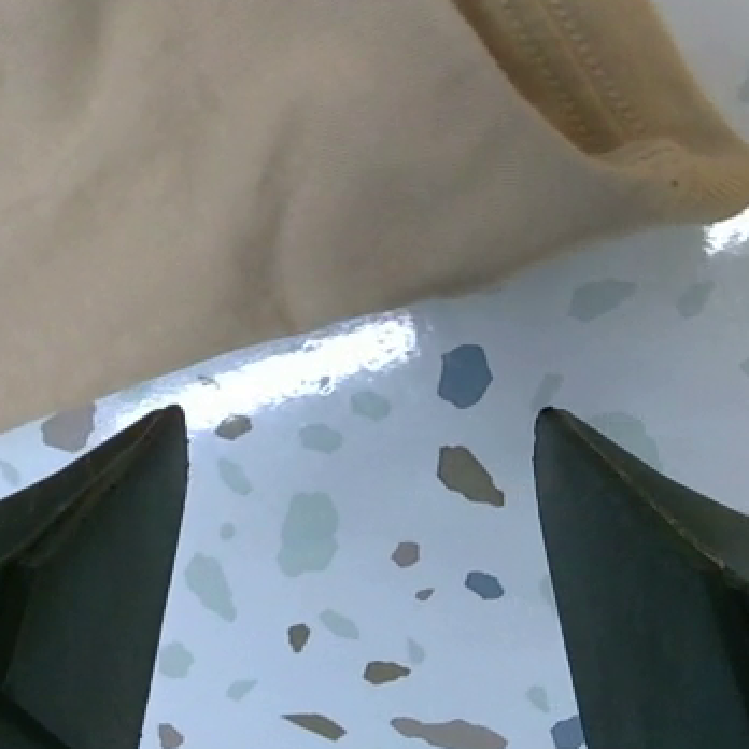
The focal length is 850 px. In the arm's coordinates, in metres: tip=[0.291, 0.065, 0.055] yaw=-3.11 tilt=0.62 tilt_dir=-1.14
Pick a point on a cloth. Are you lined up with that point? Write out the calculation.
Cloth: pixel (63, 100)
Going straight down, the gripper lands at: (414, 347)
Gap right in the image ≈ -0.081 m
Gap up in the image ≈ 0.054 m
Image right, in the arm's axes = (cos(yaw), sin(yaw)) = (cos(-3.11), sin(-3.11)) = (-1.000, -0.032)
Image up, in the arm's axes = (-sin(yaw), cos(yaw)) = (0.032, -1.000)
Move = gap right · image right + gap up · image up = -0.081 · (-1.000, -0.032) + 0.054 · (0.032, -1.000) = (0.083, -0.051) m
Target = tip + move = (0.291, 0.065) + (0.083, -0.051) = (0.374, 0.014) m
Length of the move = √(0.083² + (-0.051)²) = 0.097 m
Lined up (within 0.02 m)? 0.097 ≥ 0.02, so no
